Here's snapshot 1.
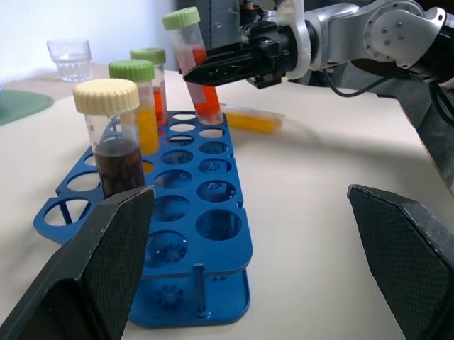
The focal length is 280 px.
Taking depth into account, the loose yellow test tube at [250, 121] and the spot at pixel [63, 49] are 518 millimetres apart.
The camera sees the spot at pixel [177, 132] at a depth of 296 millimetres.
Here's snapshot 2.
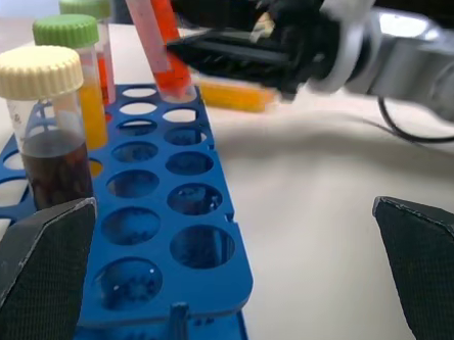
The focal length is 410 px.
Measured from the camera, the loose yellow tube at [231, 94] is 425 millimetres away.
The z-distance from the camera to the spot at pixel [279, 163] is 327 millimetres.
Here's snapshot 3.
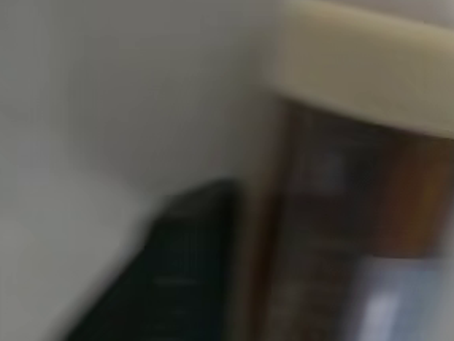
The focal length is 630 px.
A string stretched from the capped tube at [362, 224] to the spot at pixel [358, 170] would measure 8 millimetres.
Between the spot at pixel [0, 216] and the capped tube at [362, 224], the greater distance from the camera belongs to the spot at pixel [0, 216].
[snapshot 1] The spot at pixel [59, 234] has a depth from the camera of 167 millimetres.
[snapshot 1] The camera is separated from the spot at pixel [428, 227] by 66 millimetres.
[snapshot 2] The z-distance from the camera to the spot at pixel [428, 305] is 80 millimetres.
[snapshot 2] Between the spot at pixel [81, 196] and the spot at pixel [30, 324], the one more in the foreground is the spot at pixel [30, 324].
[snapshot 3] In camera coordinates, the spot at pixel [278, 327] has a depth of 97 millimetres.
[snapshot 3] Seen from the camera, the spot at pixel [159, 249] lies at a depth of 82 millimetres.
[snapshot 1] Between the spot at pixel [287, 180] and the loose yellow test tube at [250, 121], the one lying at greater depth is the loose yellow test tube at [250, 121].
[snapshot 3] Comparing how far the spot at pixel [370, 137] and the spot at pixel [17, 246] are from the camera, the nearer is the spot at pixel [370, 137].
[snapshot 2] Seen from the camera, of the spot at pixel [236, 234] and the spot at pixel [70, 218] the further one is the spot at pixel [236, 234].
